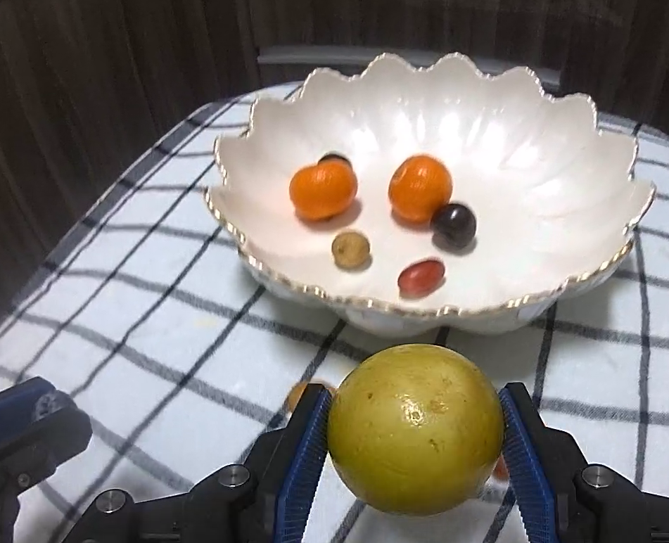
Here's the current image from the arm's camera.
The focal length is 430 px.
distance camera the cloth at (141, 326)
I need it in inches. 10.5 inches
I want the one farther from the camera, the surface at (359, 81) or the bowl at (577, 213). The surface at (359, 81)
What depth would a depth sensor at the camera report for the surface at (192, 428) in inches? 8.4 inches
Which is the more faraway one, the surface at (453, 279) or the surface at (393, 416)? The surface at (453, 279)
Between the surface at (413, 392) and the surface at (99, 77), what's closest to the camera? The surface at (413, 392)
